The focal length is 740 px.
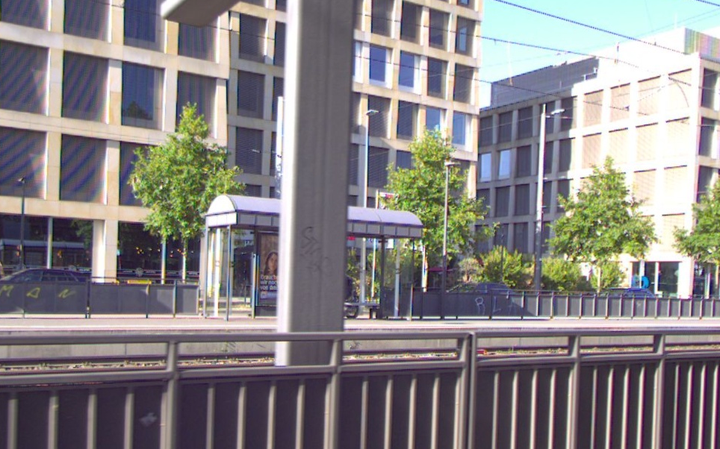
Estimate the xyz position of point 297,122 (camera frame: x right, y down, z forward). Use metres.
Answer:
(-0.26, -0.40, 3.08)

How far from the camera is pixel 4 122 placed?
1282 inches

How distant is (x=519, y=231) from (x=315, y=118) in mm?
74321

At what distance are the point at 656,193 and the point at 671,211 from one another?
2001mm

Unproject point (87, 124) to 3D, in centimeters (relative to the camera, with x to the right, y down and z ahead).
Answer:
(-1292, -453, 3433)

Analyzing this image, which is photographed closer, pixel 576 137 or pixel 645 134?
pixel 645 134

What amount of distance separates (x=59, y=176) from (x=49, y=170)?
24.5 inches

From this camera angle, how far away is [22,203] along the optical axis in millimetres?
32519

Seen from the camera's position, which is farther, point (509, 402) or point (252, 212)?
point (252, 212)

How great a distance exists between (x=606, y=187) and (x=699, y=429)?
138ft

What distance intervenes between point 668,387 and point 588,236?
43.3m

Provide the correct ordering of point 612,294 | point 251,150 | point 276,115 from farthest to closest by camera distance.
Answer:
point 251,150
point 612,294
point 276,115

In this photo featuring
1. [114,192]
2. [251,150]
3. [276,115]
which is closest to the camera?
[276,115]

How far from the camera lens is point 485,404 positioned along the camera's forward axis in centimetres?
347

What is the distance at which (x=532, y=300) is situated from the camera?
83.1 feet

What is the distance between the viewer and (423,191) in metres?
36.2

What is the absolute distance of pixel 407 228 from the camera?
20041 millimetres

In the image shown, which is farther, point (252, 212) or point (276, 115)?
point (252, 212)

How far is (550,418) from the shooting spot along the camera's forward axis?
3747 millimetres

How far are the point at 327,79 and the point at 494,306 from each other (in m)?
22.0

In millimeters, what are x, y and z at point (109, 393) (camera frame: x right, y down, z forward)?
(-2117, 1363, 5968)

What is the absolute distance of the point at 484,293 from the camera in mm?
24037

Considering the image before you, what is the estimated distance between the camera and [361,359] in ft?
10.0
